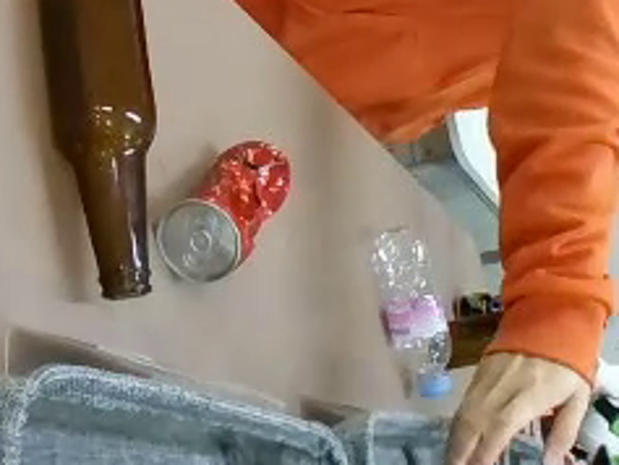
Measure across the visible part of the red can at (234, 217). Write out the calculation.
Real size ≈ 4.6 cm
Edges: (199, 185), (255, 236)
Size in pixels = √((255 - 199)² + (236 - 185)²) = 76 px
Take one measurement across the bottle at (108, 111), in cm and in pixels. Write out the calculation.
Real size ≈ 5.1 cm
Edges: (53, 119), (152, 106)
Size in pixels = √((152 - 53)² + (119 - 106)²) = 100 px
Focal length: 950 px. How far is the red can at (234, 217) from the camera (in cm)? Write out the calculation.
Distance = focal length · real size / size in pixels = 950 · 4.6 / 76 = 57.5 cm
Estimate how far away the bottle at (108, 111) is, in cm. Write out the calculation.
Distance = focal length · real size / size in pixels = 950 · 5.1 / 100 = 48.5 cm
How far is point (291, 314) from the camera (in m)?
0.697
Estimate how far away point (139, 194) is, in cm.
47.9
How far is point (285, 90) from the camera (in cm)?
77.7
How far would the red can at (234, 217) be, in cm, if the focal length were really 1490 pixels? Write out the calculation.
Distance = focal length · real size / size in pixels = 1490 · 4.6 / 76 = 90.2 cm
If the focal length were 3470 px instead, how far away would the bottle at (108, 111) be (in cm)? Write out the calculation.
Distance = focal length · real size / size in pixels = 3470 · 5.1 / 100 = 177.0 cm
